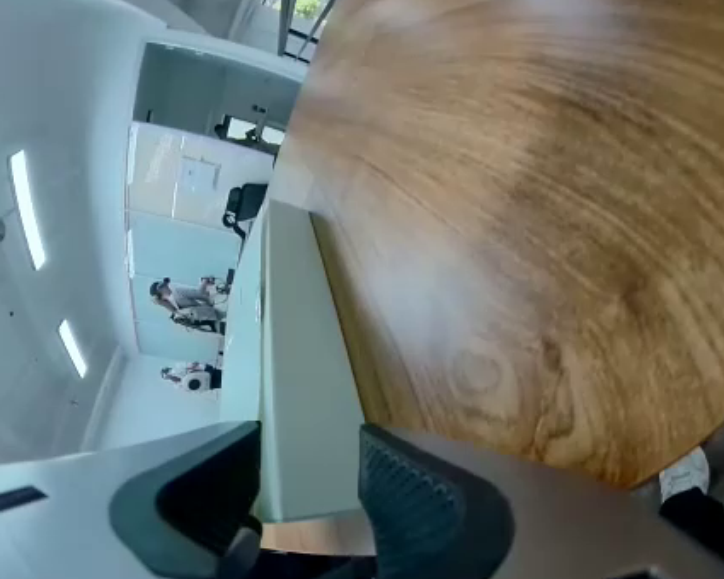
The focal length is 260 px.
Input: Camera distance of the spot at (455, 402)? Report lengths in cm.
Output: About 9.8 centimeters
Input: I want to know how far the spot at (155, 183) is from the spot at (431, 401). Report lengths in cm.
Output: About 352.5 centimeters
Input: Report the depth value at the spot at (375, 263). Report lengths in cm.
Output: About 17.0 centimeters
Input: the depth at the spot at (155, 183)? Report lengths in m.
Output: About 2.301 meters
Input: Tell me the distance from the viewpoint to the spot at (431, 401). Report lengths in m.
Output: About 0.108 meters
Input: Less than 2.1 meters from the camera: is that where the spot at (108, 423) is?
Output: No
